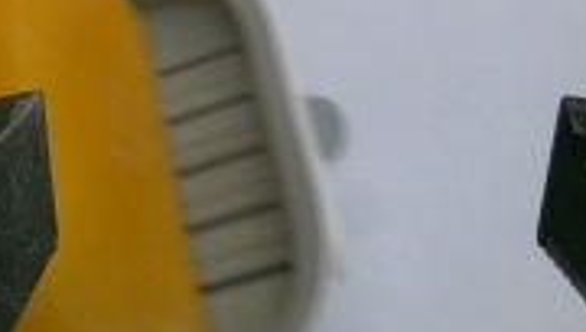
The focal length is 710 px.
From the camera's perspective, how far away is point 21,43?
0.477 feet

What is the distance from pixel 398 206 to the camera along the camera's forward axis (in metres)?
0.243

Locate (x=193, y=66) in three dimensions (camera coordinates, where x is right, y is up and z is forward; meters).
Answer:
(-0.030, 0.030, 0.209)

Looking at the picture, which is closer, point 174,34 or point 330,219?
point 330,219

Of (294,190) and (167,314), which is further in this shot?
(294,190)

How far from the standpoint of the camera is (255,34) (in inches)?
8.02

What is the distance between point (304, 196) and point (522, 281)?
0.099m

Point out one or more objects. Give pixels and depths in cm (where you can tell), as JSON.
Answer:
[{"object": "yellow sponge", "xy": [63, 157]}, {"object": "grey dish", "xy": [255, 170], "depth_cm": 19.4}]

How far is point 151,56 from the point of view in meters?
0.210

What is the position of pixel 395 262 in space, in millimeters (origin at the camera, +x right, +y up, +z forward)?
(33, -31, 234)

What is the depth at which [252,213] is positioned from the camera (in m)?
0.188

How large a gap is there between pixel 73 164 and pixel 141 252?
28 millimetres

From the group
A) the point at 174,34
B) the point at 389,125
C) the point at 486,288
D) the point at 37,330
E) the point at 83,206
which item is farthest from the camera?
the point at 389,125

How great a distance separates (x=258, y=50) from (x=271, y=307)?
0.243ft

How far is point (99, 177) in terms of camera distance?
156 mm

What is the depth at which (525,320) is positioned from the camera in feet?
0.770

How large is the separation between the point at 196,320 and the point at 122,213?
0.032 meters

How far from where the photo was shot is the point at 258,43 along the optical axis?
0.203 metres
